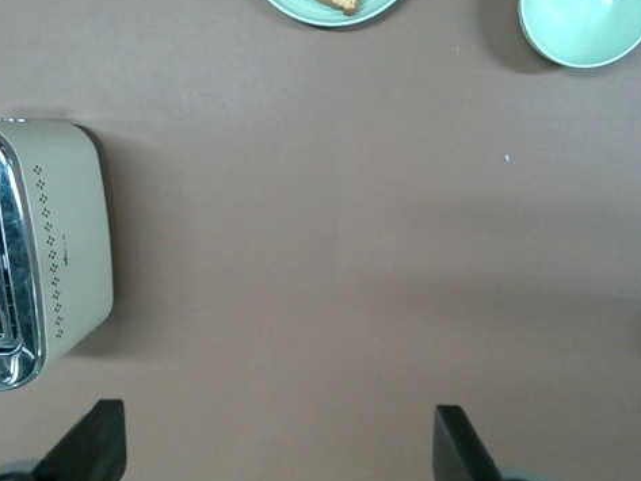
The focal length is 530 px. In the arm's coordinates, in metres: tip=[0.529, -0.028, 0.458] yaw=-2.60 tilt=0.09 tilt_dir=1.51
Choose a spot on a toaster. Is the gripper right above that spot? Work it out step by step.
Toaster: pixel (8, 189)
Where the gripper would land: (323, 225)
Gap right in the image ≈ -0.266 m
Gap up in the image ≈ 0.062 m
Image right, in the arm's axes = (cos(yaw), sin(yaw)) = (cos(-2.60), sin(-2.60)) = (-0.857, -0.516)
Image up, in the arm's axes = (-sin(yaw), cos(yaw)) = (0.516, -0.857)
Move = gap right × image right + gap up × image up = -0.266 × (-0.857, -0.516) + 0.062 × (0.516, -0.857) = (0.260, 0.084) m
Goal = tip + move = (0.529, -0.028) + (0.260, 0.084) = (0.789, 0.056) m
Length of the move = √(0.260² + 0.084²) = 0.273 m
Lined up (within 0.02 m)? 0.273 ≥ 0.02, so no
